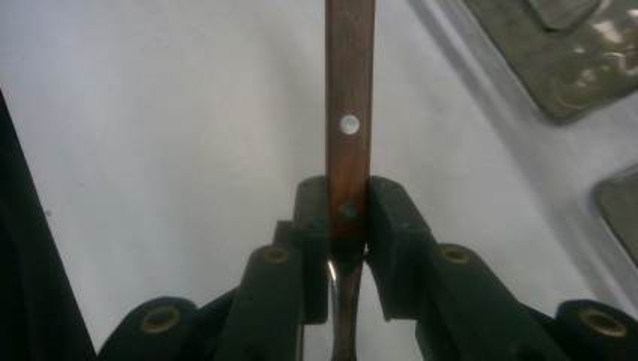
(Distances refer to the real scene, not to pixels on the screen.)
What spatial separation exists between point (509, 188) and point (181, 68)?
0.18 meters

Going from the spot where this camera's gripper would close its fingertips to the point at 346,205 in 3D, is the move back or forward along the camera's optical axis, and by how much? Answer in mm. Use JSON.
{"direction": "back", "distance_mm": 27}

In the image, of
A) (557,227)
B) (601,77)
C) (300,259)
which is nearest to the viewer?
(300,259)

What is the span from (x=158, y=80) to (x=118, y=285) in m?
0.11

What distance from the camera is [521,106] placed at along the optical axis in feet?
0.54

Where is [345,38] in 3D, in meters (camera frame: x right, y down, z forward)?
(0.007, -0.036, 0.083)

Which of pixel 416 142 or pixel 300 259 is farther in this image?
pixel 416 142

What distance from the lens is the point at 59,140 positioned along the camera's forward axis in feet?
0.56

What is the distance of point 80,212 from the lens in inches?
6.47

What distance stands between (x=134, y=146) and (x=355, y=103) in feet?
0.45

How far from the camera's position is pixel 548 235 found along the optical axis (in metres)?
0.15

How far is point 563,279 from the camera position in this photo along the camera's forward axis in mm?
150

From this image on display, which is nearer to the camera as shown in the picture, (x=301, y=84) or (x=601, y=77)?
(x=601, y=77)

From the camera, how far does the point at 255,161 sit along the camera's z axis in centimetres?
16.6

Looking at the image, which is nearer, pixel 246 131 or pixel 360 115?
pixel 360 115

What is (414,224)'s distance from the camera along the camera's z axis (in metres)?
0.07

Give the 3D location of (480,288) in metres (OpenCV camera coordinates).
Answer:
(0.029, 0.019, 0.057)

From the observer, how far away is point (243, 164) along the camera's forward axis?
166 millimetres

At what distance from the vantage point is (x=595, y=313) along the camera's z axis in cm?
5.5

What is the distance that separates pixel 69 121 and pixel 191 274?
10.7 centimetres

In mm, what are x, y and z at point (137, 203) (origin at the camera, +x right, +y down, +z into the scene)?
(-91, 12, 164)

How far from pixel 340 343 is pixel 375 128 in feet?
0.35

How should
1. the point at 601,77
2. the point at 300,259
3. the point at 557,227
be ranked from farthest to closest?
the point at 557,227 → the point at 601,77 → the point at 300,259

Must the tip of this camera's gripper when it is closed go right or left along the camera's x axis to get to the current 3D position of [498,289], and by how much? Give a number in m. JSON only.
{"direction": "right", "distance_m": 0.023}

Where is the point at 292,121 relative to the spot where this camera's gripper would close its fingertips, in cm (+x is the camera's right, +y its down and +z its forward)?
(-2.2, -3.7, 5.7)

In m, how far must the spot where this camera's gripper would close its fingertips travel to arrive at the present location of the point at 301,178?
0.06

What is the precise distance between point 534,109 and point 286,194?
0.436ft
